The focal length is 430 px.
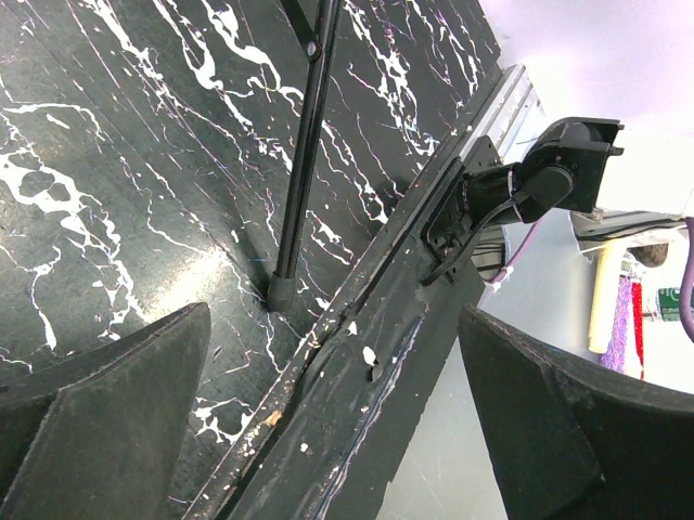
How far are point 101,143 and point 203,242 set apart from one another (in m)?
0.078

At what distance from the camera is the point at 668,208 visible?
0.344 metres

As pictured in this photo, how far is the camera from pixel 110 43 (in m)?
0.241

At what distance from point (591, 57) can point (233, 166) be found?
557 mm

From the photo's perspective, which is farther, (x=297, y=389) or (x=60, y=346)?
(x=297, y=389)

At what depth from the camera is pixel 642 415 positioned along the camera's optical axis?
6.1 centimetres

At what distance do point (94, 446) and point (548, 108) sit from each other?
0.745 metres

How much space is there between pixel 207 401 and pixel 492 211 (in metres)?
0.325

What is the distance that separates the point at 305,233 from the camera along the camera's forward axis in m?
0.322

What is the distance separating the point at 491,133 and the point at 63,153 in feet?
1.597

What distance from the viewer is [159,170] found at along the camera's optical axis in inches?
9.96

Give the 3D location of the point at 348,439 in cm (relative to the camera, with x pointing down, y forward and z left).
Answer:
(13.7, 33.0, -0.7)

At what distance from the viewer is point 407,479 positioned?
0.366 m

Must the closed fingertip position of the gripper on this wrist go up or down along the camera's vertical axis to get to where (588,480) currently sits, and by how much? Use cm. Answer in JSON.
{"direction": "down", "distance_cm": 2.0}

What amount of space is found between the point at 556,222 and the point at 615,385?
650 millimetres

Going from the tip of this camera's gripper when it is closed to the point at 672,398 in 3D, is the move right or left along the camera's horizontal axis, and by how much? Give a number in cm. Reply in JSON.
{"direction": "right", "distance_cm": 5.8}

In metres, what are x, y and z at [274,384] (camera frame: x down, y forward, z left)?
(0.082, 0.290, 0.044)

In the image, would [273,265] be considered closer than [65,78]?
No

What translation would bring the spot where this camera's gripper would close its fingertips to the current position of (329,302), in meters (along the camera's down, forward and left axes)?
(0.012, 0.182, 0.006)

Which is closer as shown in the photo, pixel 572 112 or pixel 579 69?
pixel 579 69

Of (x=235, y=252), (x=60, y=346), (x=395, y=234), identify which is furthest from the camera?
(x=395, y=234)

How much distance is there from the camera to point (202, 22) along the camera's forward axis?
283 mm

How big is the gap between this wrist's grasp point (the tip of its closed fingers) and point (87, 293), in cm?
14.8

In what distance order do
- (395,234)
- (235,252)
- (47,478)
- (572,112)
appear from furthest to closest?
(572,112), (395,234), (235,252), (47,478)

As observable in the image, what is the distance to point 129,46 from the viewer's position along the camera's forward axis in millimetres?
249

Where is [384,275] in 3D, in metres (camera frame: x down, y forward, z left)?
(0.011, 0.383, -0.041)

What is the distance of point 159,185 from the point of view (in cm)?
25.2
